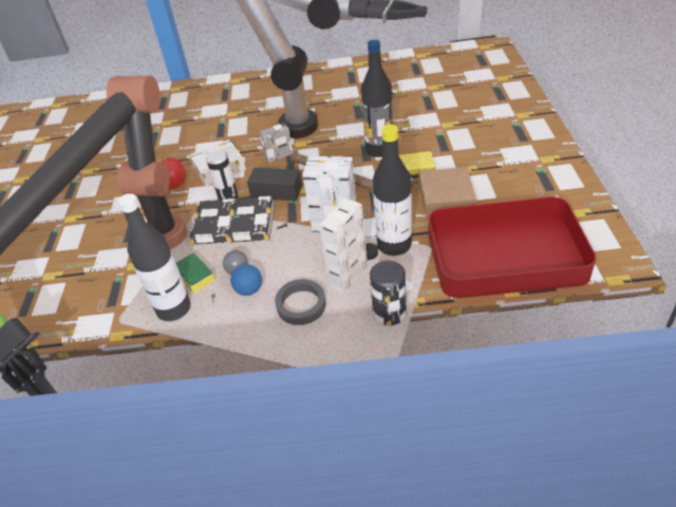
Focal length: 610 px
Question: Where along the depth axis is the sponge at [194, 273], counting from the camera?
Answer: 1.30 m

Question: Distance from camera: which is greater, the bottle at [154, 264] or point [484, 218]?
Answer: point [484, 218]

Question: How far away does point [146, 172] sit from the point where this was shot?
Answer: 1.27 m

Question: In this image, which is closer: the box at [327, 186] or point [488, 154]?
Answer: the box at [327, 186]

